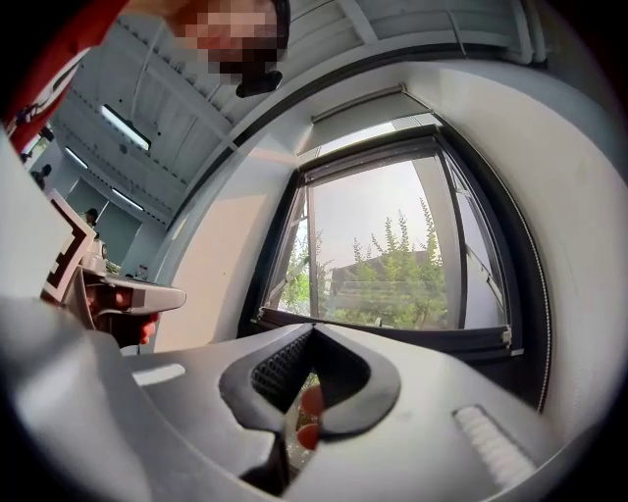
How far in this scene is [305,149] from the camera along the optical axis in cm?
76.0

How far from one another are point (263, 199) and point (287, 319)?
451mm

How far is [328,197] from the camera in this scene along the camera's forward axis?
2.483 feet

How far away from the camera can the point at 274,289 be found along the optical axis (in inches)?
22.15

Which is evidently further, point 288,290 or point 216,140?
point 216,140

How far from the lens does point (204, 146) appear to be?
155.1 centimetres

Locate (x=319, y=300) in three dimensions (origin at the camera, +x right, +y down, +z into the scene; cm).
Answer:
(2.9, 24.7, 74.6)

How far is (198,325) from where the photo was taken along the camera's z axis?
12.56 inches

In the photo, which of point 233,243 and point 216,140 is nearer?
point 233,243

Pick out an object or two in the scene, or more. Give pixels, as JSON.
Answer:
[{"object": "grey housing", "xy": [157, 297]}, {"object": "dark bar", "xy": [392, 333]}]

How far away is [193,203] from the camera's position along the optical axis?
7.355 feet

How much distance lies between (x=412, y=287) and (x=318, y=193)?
0.66m

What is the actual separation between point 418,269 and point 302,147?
36.12 inches

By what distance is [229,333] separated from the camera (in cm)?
39.3

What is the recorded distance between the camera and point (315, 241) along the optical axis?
76.6 cm

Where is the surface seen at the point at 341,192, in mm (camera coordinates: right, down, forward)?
(143, -307, 719)

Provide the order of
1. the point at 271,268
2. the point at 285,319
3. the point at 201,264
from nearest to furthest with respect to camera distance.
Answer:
the point at 201,264 → the point at 285,319 → the point at 271,268

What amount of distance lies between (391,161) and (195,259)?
2.741ft
